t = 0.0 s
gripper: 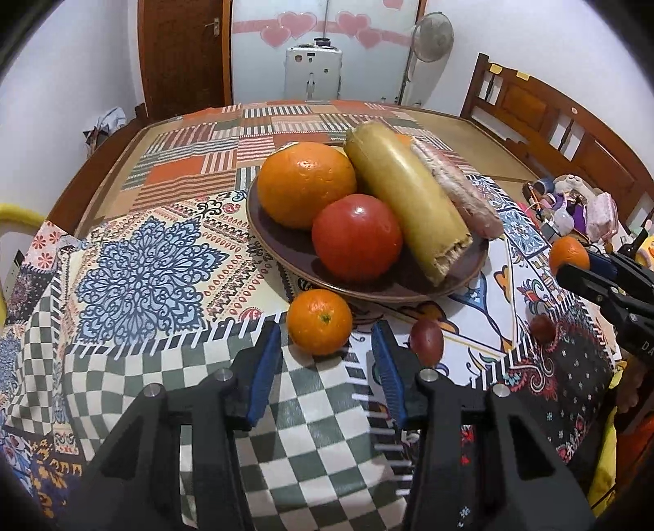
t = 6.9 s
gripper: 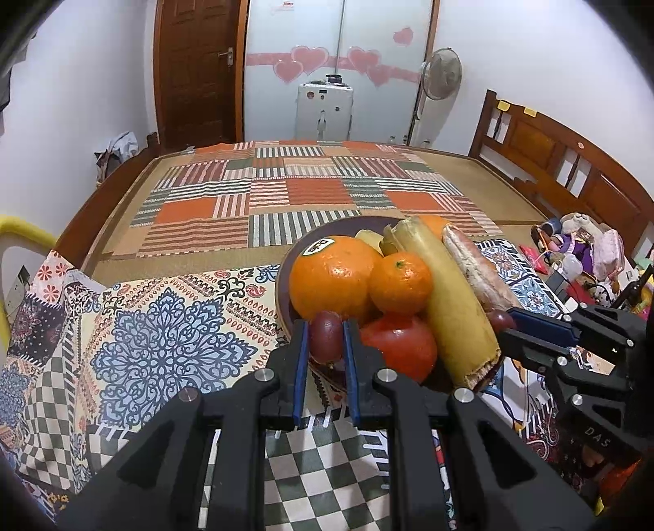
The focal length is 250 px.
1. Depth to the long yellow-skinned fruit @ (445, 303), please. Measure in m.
0.126
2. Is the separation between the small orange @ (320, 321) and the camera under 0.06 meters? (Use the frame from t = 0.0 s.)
No.
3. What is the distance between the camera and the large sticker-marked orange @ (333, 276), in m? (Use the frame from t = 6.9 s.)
0.140
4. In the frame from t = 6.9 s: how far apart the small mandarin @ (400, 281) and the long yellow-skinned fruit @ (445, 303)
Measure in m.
0.035
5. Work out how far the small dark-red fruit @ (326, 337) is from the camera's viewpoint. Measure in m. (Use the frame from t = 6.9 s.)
0.112
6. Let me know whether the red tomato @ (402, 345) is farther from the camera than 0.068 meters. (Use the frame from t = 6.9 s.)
Yes.
